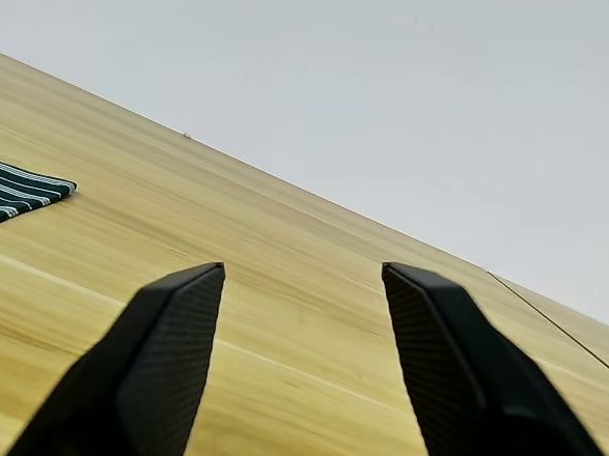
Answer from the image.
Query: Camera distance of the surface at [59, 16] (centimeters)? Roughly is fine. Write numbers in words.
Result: Sixty-three centimetres
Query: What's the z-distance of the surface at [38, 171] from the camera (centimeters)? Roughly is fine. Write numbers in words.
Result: Thirty centimetres
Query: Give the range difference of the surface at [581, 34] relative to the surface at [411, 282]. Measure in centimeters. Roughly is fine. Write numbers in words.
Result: Fifty centimetres
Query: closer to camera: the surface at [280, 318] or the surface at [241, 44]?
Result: The surface at [280, 318]
